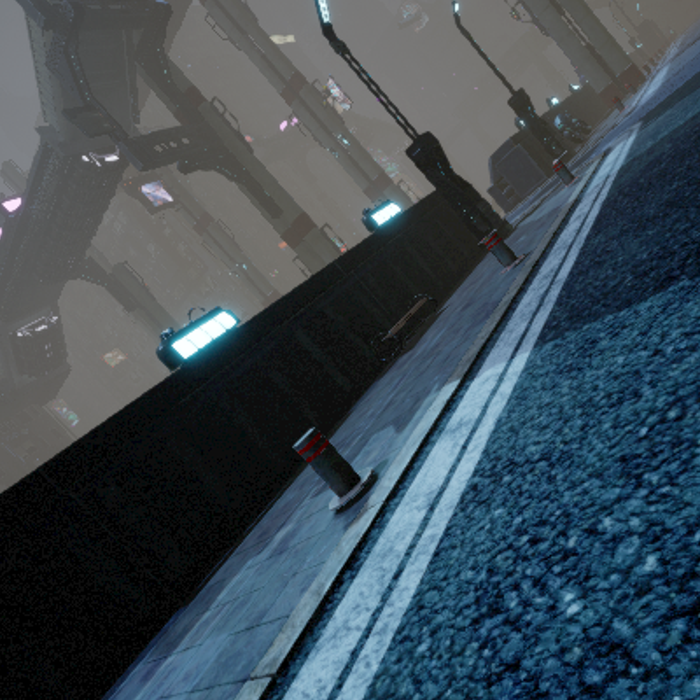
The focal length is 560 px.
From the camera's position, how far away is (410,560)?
267cm

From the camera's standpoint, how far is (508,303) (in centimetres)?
604

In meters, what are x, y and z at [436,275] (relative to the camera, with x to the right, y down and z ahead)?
(1.88, -1.57, 11.84)

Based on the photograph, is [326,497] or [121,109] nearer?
[326,497]

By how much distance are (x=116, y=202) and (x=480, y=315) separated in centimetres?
8354

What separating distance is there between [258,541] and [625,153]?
346 inches

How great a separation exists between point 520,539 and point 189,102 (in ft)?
110

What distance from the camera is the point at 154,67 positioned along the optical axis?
100ft

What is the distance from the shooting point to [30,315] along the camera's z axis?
44784 mm

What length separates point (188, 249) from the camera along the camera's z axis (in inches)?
3173

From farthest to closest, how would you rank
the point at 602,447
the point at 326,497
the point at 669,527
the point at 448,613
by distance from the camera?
1. the point at 326,497
2. the point at 602,447
3. the point at 448,613
4. the point at 669,527

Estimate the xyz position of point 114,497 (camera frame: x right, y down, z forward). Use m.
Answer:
(-2.41, 1.54, 5.89)

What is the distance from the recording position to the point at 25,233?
34931 millimetres

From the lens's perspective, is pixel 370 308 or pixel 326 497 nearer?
pixel 326 497

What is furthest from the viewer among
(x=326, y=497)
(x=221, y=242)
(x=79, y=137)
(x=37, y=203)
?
(x=221, y=242)

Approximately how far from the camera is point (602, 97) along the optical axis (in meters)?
30.9

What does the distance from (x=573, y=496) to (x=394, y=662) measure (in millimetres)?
915

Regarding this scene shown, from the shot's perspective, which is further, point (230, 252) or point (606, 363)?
point (230, 252)

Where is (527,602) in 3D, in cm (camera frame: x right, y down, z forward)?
(58, 82, 178)

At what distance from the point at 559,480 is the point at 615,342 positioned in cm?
113

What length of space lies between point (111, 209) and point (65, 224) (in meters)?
52.0

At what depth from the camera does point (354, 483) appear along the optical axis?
4274 millimetres

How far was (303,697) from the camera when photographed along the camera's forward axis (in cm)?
236
